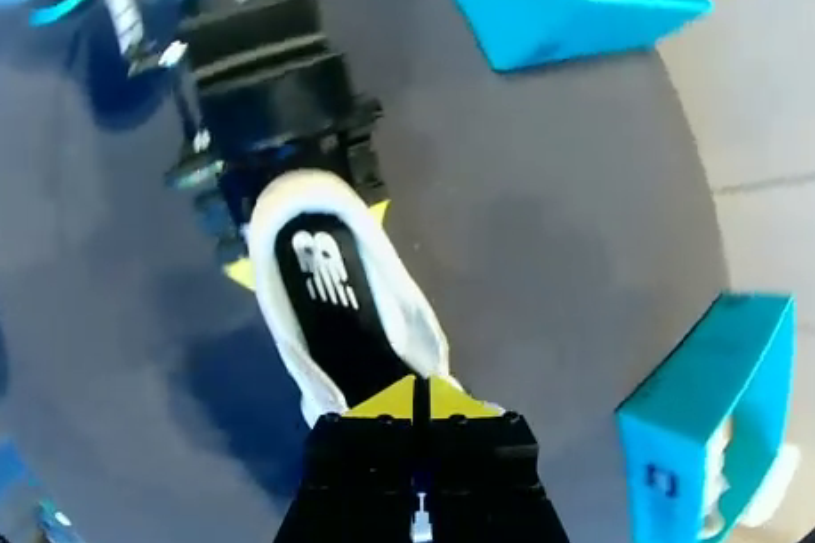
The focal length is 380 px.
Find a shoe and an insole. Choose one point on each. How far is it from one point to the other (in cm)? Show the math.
Shoe: pixel (353, 323), depth: about 25.2 cm
Insole: pixel (317, 255), depth: about 24.5 cm
Gap in the image plane: about 5.2 cm
Depth gap = 25.2 - 24.5 = 0.7 cm
Straight-line distance = sqrt(gap in the image plane^2 + depth gap^2) = sqrt(5.2^2 + 0.7^2) = 5.2 cm
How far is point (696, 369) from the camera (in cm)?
35.7
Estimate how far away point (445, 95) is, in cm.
32.6
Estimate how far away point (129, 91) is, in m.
0.235
